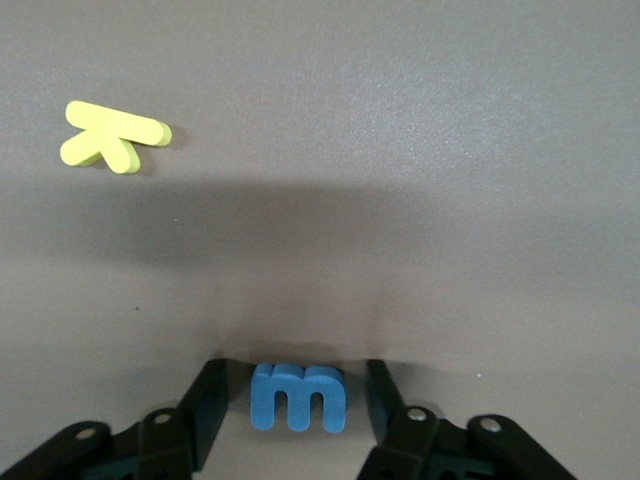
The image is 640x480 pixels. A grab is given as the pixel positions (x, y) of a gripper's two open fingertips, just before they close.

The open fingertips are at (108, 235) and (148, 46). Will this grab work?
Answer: Yes

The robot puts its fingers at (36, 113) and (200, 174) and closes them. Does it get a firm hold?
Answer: Yes

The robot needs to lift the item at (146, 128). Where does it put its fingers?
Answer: [[112, 204], [132, 79]]

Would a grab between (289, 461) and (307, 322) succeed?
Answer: Yes

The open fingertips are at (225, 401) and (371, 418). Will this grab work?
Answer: Yes

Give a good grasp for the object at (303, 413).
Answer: [[299, 338], [299, 446]]

